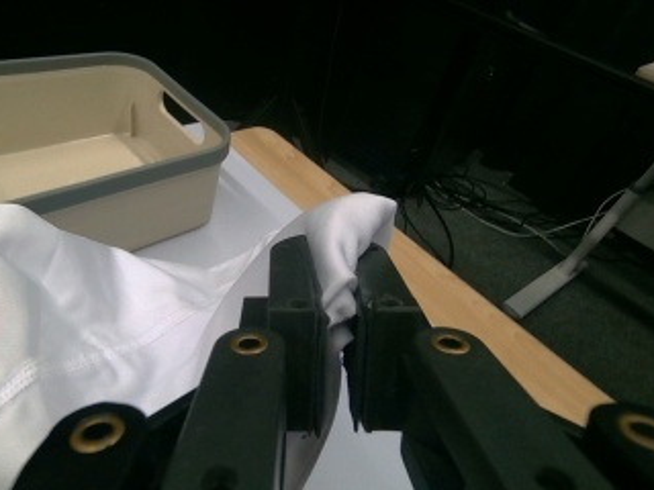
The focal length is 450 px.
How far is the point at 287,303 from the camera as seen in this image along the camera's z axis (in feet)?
0.25

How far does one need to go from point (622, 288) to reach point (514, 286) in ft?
1.52

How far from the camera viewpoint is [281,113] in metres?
1.54

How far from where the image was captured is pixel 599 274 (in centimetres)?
173.4

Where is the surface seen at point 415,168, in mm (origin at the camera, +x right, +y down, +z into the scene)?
(318, -278, 1647)

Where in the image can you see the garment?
(9, 307)

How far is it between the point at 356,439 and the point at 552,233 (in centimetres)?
178.7

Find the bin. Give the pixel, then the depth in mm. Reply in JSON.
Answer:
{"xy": [60, 154], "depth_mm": 420}

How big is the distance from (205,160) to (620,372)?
149.5 centimetres

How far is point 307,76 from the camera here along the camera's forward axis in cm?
145.1

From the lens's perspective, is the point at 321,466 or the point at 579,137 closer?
the point at 321,466

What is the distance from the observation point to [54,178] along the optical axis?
0.39 m

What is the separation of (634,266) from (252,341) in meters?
2.14

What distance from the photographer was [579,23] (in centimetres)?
166.0

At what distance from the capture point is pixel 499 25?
3.280 ft

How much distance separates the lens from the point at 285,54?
4.662 feet

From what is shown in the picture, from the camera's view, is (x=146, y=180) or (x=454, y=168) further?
(x=454, y=168)

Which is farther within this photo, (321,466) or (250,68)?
(250,68)

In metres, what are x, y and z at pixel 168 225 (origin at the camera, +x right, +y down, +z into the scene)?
(-0.134, -0.016, 0.365)
